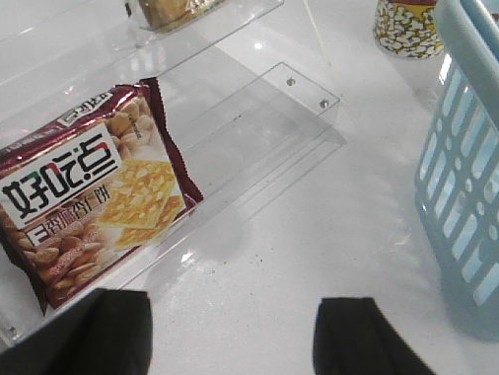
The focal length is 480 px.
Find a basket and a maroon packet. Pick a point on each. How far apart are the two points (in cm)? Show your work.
Basket: pixel (490, 197), depth: about 30.5 cm
Maroon packet: pixel (86, 202), depth: about 32.7 cm
Offset in the image plane: about 26.1 cm
Depth offset = 32.7 - 30.5 = 2.2 cm
Total distance = sqrt(offset in the image plane^2 + depth offset^2) = sqrt(26.1^2 + 2.2^2) = 26.2 cm
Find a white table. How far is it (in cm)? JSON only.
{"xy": [268, 297], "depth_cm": 38.0}
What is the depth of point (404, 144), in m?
0.475
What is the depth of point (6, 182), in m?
0.288
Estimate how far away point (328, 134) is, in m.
0.482
